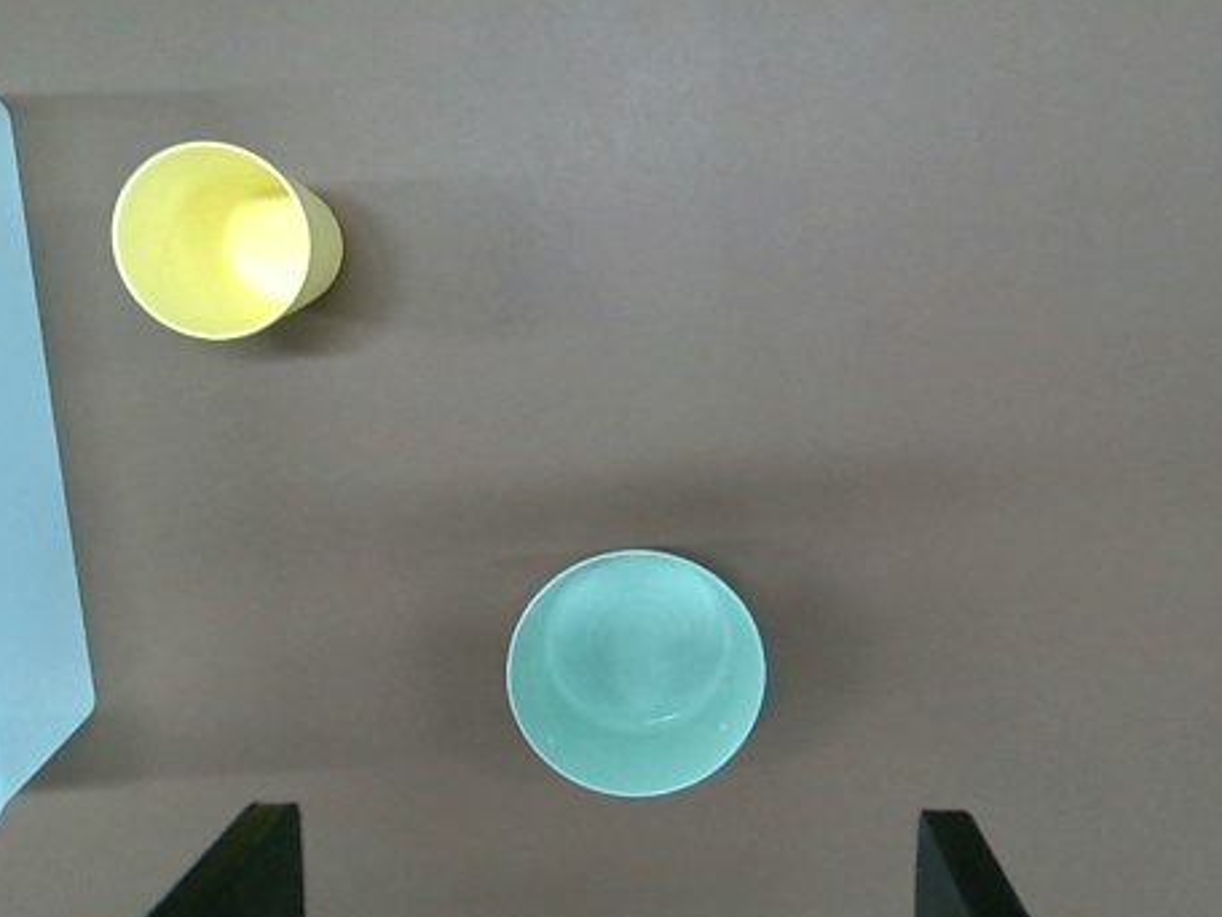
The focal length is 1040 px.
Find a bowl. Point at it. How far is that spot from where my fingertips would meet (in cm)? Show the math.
Where the fingertips would meet: at (615, 825), depth: about 16.4 cm
Bowl: at (636, 671), depth: about 52.1 cm
Forward = object depth - fingertip depth = 52.1 - 16.4 = 35.7 cm
Right of the fingertips: about -1.2 cm
Down from the fingertips: about 5.8 cm
Total distance = sqrt(forward^2 + right^2 + down^2) = sqrt(35.7^2 + (-1.2)^2 + 5.8^2) = 36.2 cm
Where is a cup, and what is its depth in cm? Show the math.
Position in the image: (221, 239)
Opposite edges: (165, 326), (274, 167)
Apparent size = sqrt((274 - 165)^2 + (326 - 167)^2) = 193 px
Real size: about 8.5 cm
Depth = focal length * real size / apparent size = 1040 * 8.5 / 193 = 45.8 cm
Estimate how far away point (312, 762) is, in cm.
53.4
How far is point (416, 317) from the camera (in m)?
0.499
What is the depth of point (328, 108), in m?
0.479
